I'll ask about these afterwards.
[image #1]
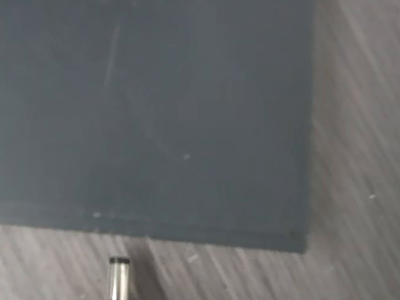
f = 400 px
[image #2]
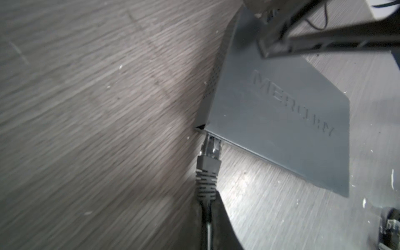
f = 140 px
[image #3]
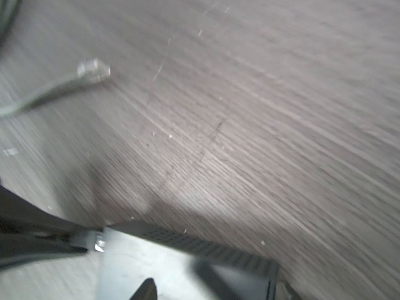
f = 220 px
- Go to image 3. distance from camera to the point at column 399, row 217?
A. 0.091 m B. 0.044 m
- A
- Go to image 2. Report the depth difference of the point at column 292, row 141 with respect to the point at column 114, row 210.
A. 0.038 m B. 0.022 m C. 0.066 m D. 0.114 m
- A
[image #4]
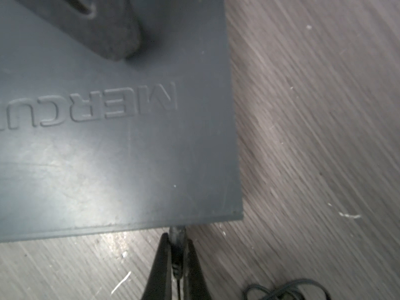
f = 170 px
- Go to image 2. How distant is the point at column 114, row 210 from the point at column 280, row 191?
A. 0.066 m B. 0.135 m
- B
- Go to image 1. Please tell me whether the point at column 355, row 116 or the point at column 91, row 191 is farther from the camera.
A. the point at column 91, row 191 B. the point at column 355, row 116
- B
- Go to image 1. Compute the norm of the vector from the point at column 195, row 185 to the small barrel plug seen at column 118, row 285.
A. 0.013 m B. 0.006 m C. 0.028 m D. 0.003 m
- C
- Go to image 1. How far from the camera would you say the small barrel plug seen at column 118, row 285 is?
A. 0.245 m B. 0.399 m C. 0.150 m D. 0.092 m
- D
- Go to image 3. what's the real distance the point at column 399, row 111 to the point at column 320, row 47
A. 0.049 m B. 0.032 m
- A
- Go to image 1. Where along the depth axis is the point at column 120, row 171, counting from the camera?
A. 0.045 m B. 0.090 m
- B
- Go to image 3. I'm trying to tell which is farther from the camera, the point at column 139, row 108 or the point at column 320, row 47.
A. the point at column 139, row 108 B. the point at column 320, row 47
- A
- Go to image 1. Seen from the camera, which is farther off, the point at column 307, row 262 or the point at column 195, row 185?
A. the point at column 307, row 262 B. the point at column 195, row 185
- A
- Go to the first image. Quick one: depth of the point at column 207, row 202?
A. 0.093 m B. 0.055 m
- A
